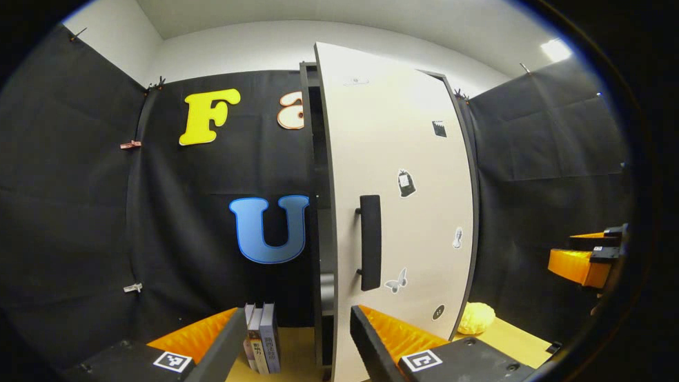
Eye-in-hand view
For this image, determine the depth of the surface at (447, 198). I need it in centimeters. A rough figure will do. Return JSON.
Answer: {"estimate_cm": 44}
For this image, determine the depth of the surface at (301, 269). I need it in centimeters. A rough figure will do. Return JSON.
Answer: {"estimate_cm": 83}
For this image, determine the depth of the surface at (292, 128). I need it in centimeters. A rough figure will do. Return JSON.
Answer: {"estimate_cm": 89}
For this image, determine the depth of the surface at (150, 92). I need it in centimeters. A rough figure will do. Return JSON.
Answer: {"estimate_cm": 72}
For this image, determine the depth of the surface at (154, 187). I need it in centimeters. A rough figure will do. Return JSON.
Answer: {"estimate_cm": 70}
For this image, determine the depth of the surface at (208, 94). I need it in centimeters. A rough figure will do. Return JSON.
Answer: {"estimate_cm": 81}
